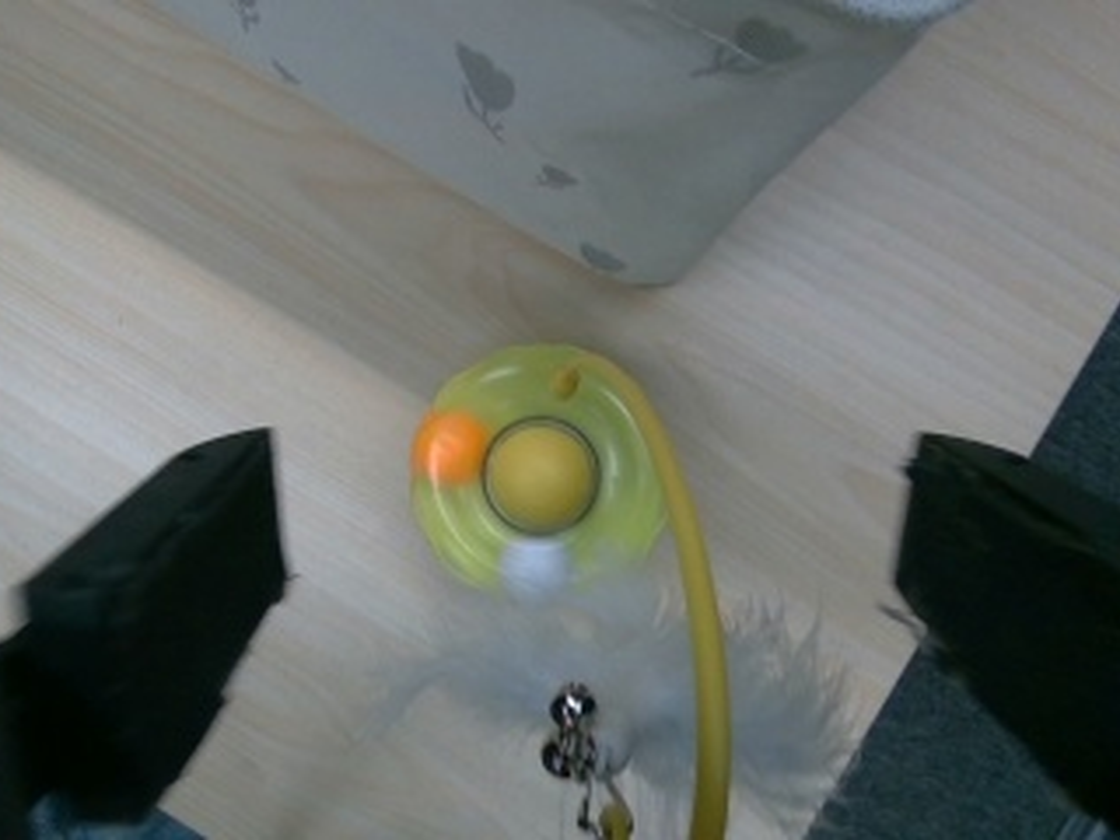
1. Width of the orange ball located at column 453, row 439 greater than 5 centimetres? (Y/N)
N
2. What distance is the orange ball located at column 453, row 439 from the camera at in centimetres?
24.4
